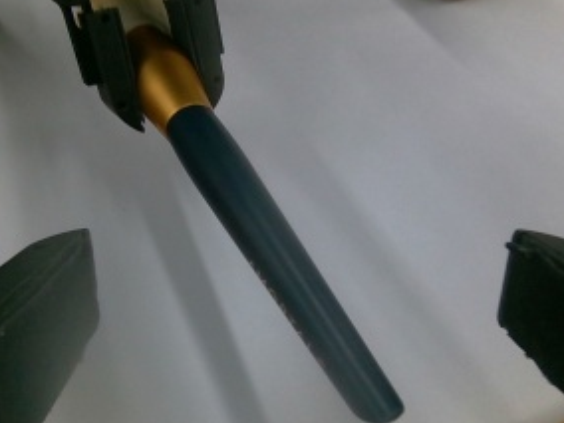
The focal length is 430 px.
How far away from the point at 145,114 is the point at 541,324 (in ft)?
0.41

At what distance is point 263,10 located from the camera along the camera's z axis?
0.30 m

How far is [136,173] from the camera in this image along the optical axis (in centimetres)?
22.8

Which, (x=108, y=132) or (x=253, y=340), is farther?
(x=108, y=132)

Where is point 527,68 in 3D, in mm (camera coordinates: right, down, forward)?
(143, -84, 260)

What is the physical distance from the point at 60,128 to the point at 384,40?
206 mm

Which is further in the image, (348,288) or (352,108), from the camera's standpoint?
(352,108)

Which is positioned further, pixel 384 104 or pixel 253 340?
pixel 384 104

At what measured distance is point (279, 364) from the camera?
0.18m

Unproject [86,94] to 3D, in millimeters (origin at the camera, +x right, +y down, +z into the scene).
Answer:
(-122, -73, 261)

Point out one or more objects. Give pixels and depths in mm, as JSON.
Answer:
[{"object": "dark handle", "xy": [277, 267], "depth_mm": 114}]

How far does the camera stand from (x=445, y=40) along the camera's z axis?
0.899ft

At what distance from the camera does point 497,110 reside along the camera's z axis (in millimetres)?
244

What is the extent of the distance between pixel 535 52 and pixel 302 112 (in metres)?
0.15

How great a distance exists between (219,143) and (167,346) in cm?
10.2

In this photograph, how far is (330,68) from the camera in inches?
10.41

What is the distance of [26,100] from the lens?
0.26 m

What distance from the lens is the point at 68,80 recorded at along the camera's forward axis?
0.881ft
